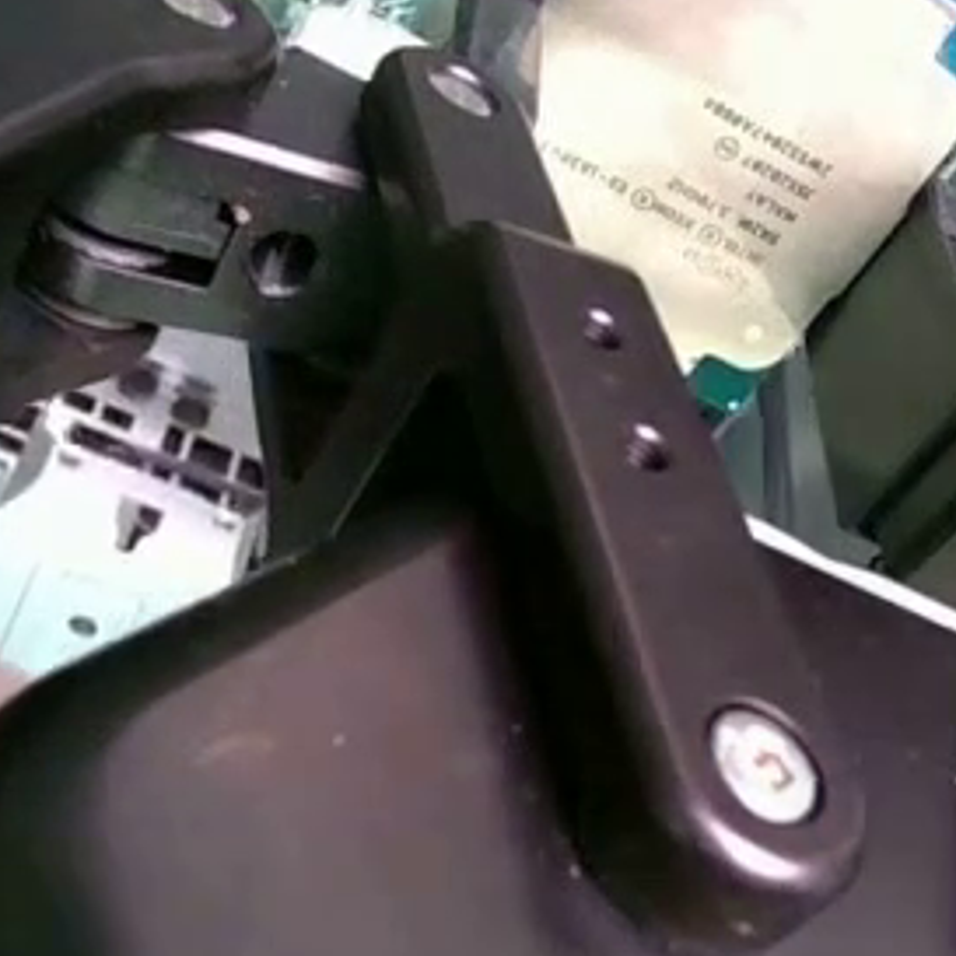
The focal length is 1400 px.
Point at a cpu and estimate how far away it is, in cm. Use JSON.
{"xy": [775, 82], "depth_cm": 12.9}
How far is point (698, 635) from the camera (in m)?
0.07
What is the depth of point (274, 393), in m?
0.10
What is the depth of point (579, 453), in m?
0.07
